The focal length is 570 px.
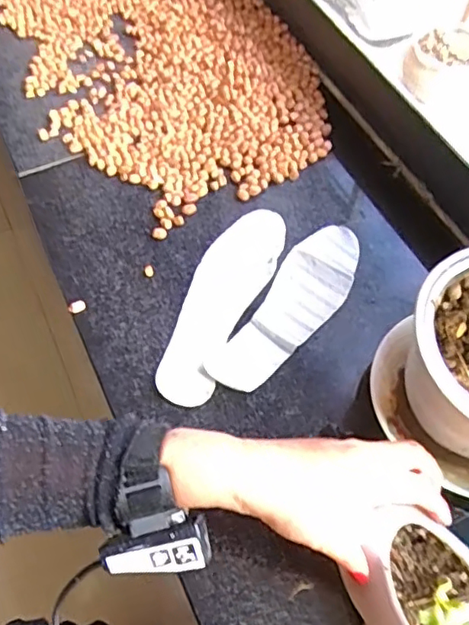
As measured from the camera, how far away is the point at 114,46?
728 mm

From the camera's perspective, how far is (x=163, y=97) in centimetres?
68.0

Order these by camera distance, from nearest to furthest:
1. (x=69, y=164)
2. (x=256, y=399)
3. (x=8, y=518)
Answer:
(x=8, y=518)
(x=256, y=399)
(x=69, y=164)

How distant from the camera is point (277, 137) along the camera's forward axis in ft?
2.15

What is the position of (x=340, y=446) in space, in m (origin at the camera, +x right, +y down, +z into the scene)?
(0.070, 0.088, 0.381)

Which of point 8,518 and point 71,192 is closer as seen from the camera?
point 8,518

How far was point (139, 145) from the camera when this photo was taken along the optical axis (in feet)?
2.10

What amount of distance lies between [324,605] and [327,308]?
255mm

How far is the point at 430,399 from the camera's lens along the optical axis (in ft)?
1.46

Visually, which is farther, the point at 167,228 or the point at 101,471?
the point at 167,228

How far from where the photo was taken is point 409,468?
0.40 m

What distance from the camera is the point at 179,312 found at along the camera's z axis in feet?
1.80

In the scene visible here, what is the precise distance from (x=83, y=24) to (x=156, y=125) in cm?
21.7

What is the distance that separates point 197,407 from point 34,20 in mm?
577

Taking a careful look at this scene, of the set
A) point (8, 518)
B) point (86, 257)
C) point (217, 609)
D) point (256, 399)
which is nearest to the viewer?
point (8, 518)

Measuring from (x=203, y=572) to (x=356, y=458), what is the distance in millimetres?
155

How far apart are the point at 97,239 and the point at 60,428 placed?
270 mm

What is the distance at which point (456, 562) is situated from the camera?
15.59 inches

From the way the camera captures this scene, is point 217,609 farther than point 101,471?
Yes

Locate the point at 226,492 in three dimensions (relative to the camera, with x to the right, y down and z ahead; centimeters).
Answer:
(-0.5, 11.1, 35.3)

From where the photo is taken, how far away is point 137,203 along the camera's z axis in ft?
1.99

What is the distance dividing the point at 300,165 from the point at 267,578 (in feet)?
1.39

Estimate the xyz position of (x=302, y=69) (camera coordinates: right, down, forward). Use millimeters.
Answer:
(84, -302, 712)
